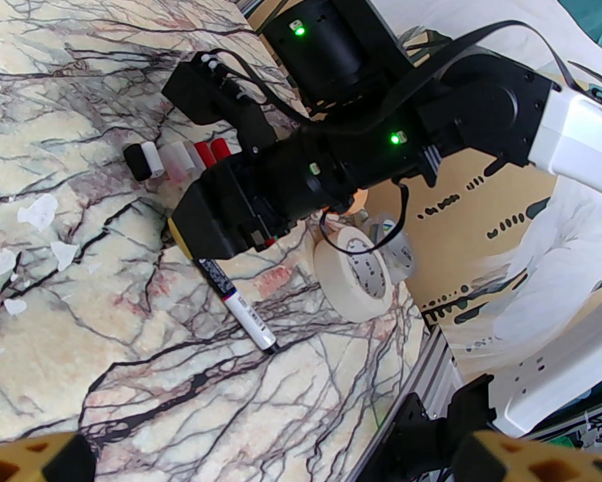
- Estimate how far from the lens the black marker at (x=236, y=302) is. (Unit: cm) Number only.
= 34.8
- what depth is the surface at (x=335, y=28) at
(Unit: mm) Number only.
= 212
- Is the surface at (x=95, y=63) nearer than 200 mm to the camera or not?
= no
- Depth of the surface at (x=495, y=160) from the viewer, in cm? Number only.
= 62.0
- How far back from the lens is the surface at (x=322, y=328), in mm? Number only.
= 446
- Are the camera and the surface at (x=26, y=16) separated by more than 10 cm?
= yes
